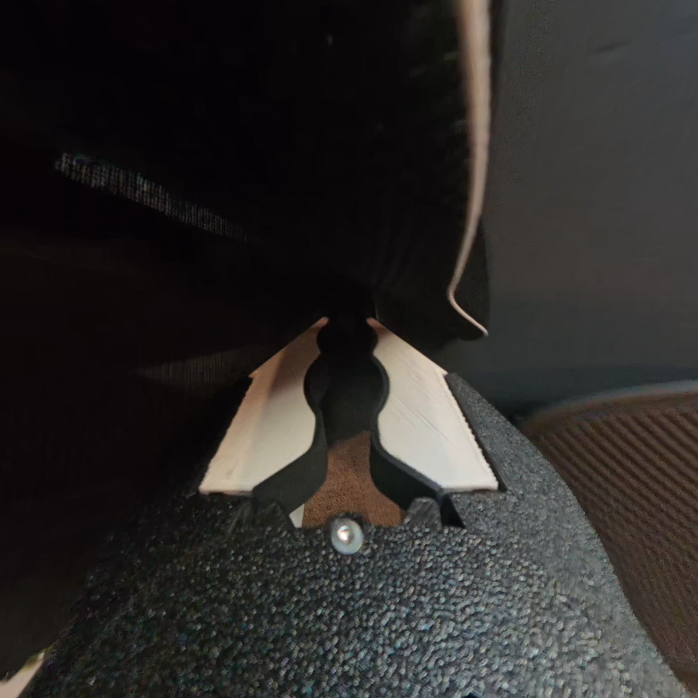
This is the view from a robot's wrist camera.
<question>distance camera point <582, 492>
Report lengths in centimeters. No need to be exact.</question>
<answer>11 cm</answer>
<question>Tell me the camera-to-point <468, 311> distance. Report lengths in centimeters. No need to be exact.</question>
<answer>23 cm</answer>
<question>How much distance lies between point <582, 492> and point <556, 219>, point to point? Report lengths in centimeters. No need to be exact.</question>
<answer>28 cm</answer>
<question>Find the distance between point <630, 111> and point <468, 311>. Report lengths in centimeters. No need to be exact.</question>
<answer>26 cm</answer>
